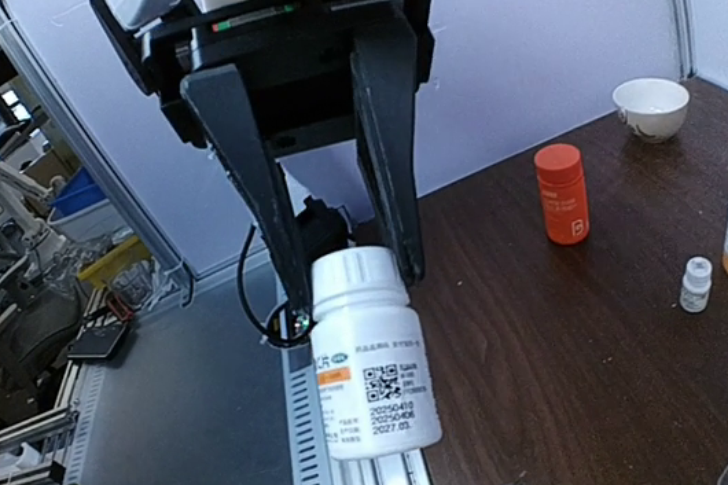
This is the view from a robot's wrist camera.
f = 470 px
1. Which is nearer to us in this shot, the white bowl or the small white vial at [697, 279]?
The small white vial.
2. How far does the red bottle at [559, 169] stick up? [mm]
About 108 mm.
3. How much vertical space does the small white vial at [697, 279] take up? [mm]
About 51 mm.
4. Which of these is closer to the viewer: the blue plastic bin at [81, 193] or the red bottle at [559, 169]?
The red bottle.
